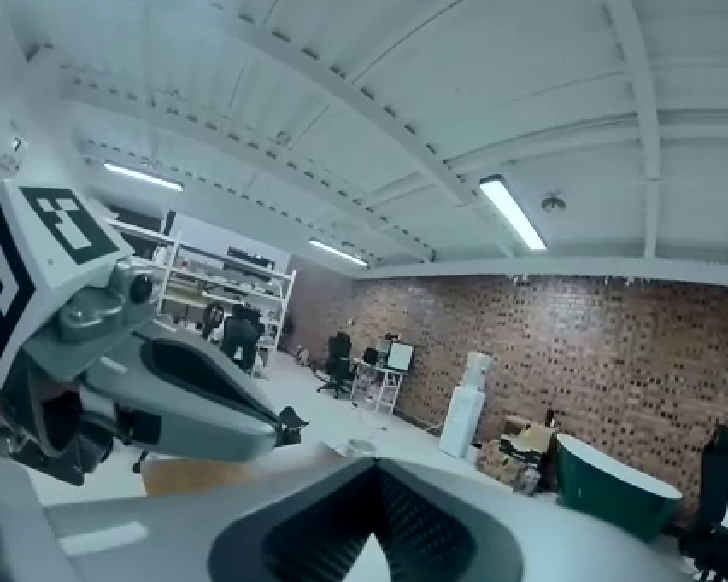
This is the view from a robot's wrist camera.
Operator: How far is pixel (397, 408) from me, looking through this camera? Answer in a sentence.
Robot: Pixel (397, 408) appears at a camera distance of 3.90 m.
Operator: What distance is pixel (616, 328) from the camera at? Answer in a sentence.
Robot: The distance between the lens and pixel (616, 328) is 2.16 m.
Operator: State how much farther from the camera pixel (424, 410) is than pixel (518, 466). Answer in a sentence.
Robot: The difference in camera distance, pixel (424, 410) minus pixel (518, 466), is 1.53 m.
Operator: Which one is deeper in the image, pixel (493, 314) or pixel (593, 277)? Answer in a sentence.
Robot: Checking pixel (593, 277) against pixel (493, 314), the farther from the camera turns out to be pixel (493, 314).
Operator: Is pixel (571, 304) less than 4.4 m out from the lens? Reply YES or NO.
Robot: YES.
